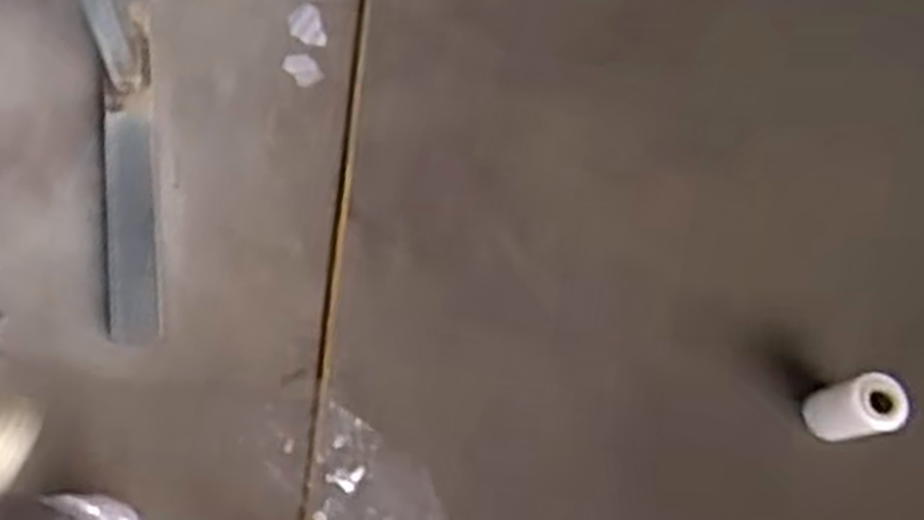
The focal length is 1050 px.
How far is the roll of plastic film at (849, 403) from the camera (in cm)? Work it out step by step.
Edges: (801, 419), (909, 399)
True size ≈ 10.2 cm
Size in the image = sqrt((909 - 801)^2 + (419 - 399)^2) = 110 px
Depth = focal length * true size / size in the image = 1050 * 10.2 / 110 = 97.4 cm
